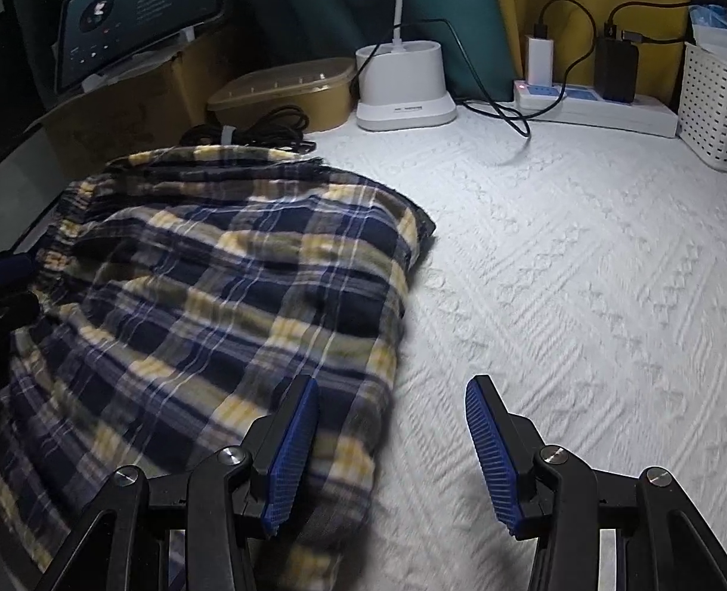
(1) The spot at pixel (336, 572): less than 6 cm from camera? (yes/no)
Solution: no
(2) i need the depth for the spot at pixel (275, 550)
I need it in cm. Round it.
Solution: 9 cm
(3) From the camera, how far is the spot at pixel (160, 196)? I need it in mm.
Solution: 199 mm
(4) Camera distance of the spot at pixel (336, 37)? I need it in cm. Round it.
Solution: 35 cm
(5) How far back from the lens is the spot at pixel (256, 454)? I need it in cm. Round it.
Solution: 8 cm
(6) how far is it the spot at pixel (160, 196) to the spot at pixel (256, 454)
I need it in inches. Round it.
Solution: 7 in
